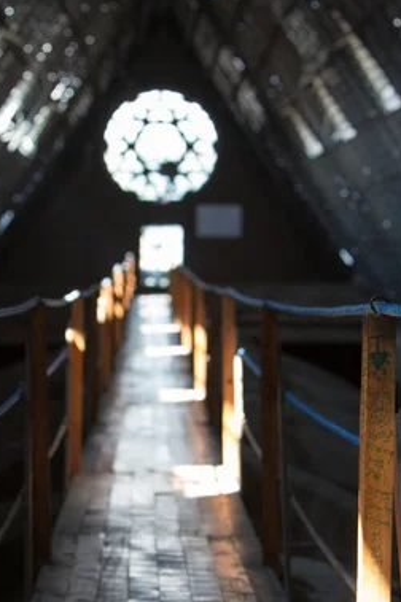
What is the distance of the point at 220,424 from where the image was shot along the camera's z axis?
7631 mm

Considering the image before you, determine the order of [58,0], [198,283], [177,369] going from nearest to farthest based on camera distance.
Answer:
[198,283] → [177,369] → [58,0]

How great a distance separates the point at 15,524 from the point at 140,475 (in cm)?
80

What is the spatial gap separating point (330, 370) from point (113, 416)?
9767mm

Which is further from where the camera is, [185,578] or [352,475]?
[352,475]

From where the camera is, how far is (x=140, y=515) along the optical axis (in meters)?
5.36

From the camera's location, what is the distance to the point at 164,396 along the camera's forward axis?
9.65m

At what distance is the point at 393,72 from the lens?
12327 millimetres

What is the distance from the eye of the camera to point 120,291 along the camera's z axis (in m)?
14.5

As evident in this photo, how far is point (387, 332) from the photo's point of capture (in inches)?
97.5

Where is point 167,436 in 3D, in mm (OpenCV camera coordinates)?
(-235, 977, 7637)

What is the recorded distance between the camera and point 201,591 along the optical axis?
4114 mm

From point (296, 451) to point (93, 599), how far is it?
5262 mm

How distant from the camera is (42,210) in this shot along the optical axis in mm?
22401

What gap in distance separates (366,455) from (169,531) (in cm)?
263

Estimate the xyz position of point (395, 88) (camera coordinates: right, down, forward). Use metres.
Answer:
(2.26, -2.47, 12.60)

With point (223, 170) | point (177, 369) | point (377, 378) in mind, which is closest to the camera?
point (377, 378)

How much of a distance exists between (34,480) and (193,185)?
61.6 ft

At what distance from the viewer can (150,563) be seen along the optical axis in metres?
4.51

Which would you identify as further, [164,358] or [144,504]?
[164,358]

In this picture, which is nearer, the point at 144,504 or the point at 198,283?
the point at 144,504

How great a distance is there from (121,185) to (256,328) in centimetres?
828

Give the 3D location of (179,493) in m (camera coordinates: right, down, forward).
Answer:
(-0.12, 1.07, 5.84)
